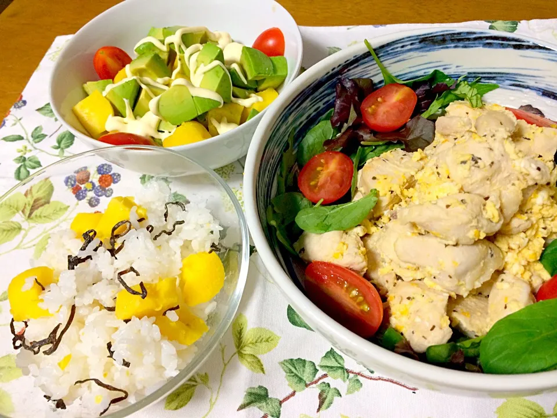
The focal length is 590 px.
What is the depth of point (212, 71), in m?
0.361
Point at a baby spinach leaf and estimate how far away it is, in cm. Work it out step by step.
Location: (336, 215)
Edges: (297, 225), (376, 202)
Span in pixels = sqrt((376 - 297)**2 + (225 - 202)**2) = 82 px
Actual span ~ 3.8 cm
Depth = focal length * actual span / span in pixels = 590 * 3.8 / 82 = 27.3 cm
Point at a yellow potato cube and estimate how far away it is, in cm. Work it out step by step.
Location: (150, 303)
Edges: (115, 310), (177, 290)
Span in pixels = sqrt((177 - 115)**2 + (310 - 290)**2) = 65 px
Actual span ~ 3.1 cm
Depth = focal length * actual span / span in pixels = 590 * 3.1 / 65 = 28.1 cm
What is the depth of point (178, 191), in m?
0.351
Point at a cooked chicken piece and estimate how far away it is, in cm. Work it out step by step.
Location: (451, 261)
Edges: (395, 251), (499, 268)
Span in pixels = sqrt((499 - 395)**2 + (268 - 251)**2) = 105 px
Actual span ~ 4.5 cm
Depth = focal length * actual span / span in pixels = 590 * 4.5 / 105 = 25.3 cm
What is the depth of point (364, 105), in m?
0.305
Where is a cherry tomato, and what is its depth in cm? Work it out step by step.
Location: (344, 297)
Edges: (307, 266), (379, 325)
Span in pixels = sqrt((379 - 307)**2 + (325 - 266)**2) = 93 px
Actual span ~ 4.1 cm
Depth = focal length * actual span / span in pixels = 590 * 4.1 / 93 = 26.0 cm
